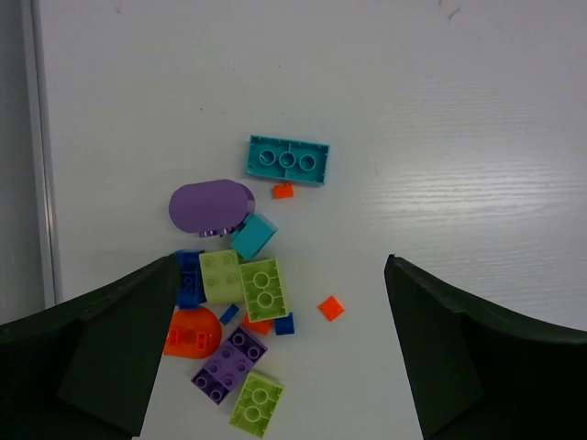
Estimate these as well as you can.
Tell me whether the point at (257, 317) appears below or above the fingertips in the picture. In the picture, the point at (257, 317) is below the fingertips.
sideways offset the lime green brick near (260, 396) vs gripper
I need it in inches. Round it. From here, 1 inch to the left.
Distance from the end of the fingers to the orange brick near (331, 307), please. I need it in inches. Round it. Distance is 7 inches.
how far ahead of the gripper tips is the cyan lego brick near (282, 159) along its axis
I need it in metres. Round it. Around 0.14 metres to go.
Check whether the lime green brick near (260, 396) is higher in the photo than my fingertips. No.
